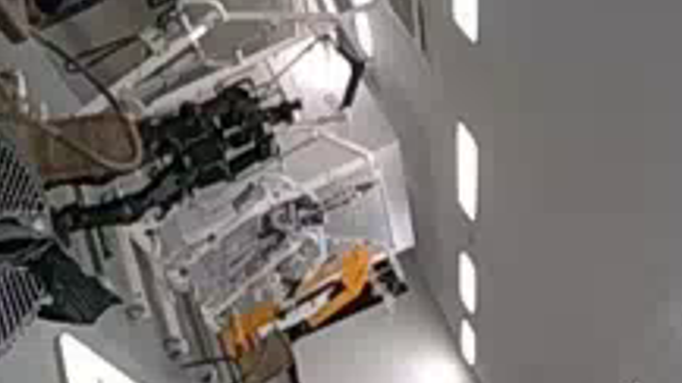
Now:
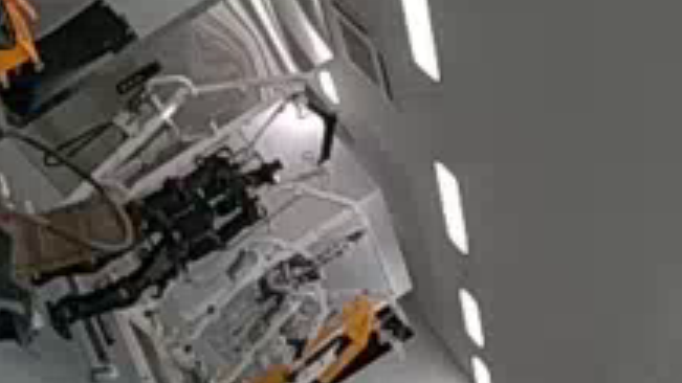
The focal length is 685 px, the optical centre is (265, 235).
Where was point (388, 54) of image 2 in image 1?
[428, 7]
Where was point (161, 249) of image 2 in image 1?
[170, 172]
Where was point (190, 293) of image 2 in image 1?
[193, 218]
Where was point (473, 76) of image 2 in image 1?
[508, 45]
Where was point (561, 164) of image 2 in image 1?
[582, 146]
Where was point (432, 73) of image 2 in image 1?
[469, 34]
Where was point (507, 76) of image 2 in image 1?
[545, 48]
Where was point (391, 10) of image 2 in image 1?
out of view
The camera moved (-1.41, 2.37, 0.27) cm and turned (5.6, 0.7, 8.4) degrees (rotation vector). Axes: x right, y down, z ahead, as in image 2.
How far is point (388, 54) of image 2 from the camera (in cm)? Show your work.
Match in image 1: (428, 7)
Lens distortion: small
With the camera's turn undone = (428, 7) rotated by (-5.6, -0.7, -8.4) degrees = (386, 60)
Parallax in y = 60 − 54 = 6 px, too small to triangulate
Estimated depth ≈ 539.6 cm
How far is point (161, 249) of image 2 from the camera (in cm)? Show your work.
Match in image 1: (170, 172)
Lens distortion: small
With the camera's turn undone = (170, 172) rotated by (-5.6, -0.7, -8.4) degrees = (159, 254)
Parallax in y = 254 − 249 = 5 px, too small to triangulate
Estimated depth ≈ 342.8 cm
